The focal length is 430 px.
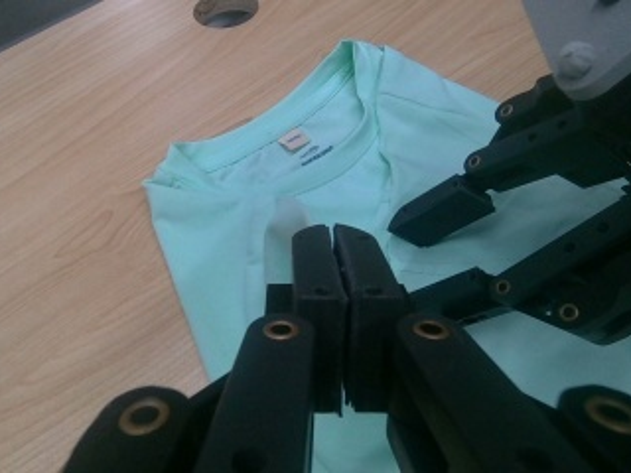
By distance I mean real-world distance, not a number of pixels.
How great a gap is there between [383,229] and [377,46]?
12.7 cm

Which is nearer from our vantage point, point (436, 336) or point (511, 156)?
point (436, 336)

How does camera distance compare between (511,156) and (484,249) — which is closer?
(511,156)

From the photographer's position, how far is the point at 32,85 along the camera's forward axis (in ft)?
0.913

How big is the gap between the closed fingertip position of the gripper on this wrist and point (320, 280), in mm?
30

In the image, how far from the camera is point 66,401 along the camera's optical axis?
17.5 centimetres

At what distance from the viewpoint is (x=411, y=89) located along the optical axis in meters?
0.254

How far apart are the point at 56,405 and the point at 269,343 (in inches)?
6.23

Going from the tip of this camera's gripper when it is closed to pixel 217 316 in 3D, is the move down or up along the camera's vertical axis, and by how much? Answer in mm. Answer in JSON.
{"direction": "down", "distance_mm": 29}

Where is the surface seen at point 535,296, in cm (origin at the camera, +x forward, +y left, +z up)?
(14.7, -7.3, -2.0)

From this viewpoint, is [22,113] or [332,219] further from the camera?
[22,113]

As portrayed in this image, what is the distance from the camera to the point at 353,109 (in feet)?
0.845

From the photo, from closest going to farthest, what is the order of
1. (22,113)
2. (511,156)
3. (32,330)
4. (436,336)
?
1. (436,336)
2. (511,156)
3. (32,330)
4. (22,113)

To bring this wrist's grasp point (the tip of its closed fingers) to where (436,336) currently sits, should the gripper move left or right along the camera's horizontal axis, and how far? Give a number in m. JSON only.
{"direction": "right", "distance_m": 0.018}

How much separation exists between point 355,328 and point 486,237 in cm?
15.4

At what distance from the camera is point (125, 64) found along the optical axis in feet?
0.942

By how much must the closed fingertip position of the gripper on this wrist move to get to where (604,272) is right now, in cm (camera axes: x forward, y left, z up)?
(2.1, -8.5, -0.3)

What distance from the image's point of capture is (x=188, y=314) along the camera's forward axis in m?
0.194

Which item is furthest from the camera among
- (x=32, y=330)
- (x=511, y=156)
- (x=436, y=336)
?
(x=32, y=330)

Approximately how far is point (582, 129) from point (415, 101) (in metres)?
0.114

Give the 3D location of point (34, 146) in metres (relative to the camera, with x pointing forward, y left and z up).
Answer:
(0.250, 0.172, 0.055)

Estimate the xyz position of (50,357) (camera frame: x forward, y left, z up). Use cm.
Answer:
(18.4, 12.0, -5.5)

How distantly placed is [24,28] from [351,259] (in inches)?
68.42

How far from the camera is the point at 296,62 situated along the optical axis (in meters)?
0.283

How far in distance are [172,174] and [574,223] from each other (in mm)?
202

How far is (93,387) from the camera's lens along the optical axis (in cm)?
17.8

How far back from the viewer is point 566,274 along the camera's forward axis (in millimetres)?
141
